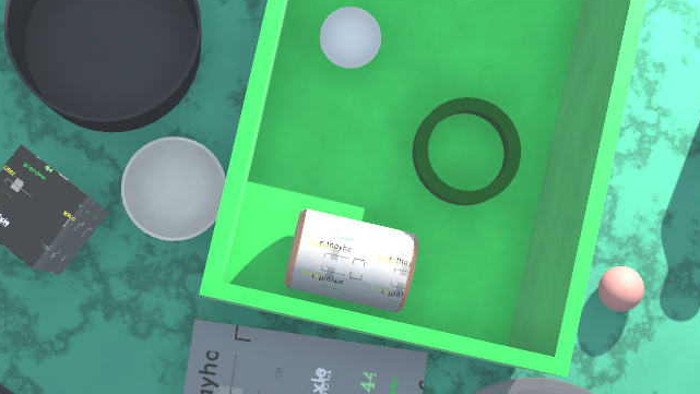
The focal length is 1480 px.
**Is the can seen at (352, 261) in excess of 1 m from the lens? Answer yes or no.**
Yes.

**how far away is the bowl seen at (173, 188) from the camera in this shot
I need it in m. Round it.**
1.4 m.

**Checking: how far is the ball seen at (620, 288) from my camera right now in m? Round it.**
1.4 m.

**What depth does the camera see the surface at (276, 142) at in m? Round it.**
1.4 m.

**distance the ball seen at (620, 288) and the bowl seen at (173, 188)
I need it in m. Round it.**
0.4 m.

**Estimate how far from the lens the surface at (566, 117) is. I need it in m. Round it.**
1.4 m.

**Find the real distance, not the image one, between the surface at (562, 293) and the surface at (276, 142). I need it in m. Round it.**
0.3 m.

